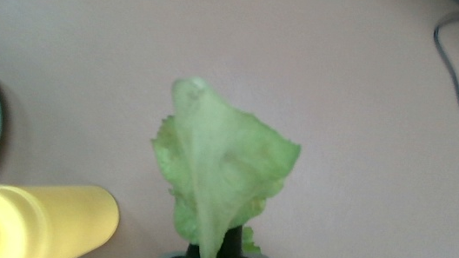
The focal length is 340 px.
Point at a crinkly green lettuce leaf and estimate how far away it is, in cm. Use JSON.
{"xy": [224, 161], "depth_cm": 14.1}
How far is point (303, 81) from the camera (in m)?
0.382
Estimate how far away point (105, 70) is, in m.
0.376
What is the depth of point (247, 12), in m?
0.397
